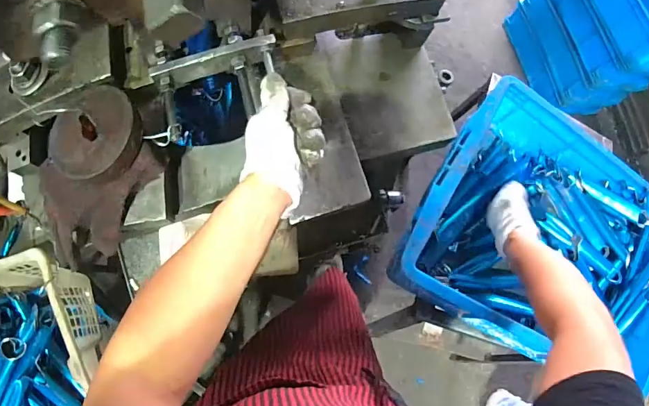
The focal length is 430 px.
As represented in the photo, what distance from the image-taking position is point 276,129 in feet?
1.257

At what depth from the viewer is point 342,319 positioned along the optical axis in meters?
0.711

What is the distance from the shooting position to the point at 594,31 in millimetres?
1067

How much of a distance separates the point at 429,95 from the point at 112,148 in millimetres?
411

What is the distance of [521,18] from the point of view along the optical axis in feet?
4.624

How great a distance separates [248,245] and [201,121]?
101.6 cm

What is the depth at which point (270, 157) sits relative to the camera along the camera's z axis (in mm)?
372

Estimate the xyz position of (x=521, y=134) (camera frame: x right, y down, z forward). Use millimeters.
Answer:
(338, -125, 674)

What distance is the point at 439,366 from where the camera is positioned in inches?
48.00

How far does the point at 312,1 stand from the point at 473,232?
44.2cm

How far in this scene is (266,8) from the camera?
18.30 inches

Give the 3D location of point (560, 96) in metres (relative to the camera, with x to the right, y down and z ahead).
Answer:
(0.842, -0.410, 1.339)

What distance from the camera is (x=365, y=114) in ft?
1.822

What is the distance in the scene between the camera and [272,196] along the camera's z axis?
369 mm

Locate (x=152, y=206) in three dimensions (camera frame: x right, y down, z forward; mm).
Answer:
(-198, 0, 459)

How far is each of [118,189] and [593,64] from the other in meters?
1.384

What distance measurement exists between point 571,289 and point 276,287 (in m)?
0.995
